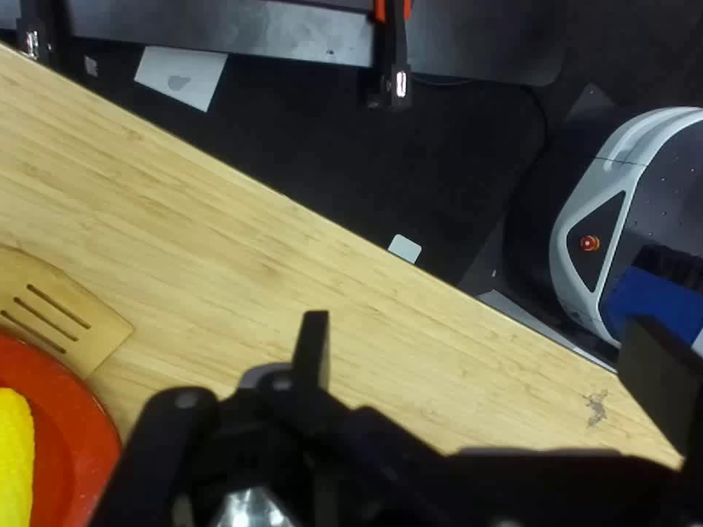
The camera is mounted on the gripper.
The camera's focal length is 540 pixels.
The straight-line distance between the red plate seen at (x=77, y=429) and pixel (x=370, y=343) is 0.213 metres.
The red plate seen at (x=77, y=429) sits 0.372 metres from the camera.
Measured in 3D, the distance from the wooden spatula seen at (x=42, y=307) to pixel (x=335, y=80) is 0.943 metres.
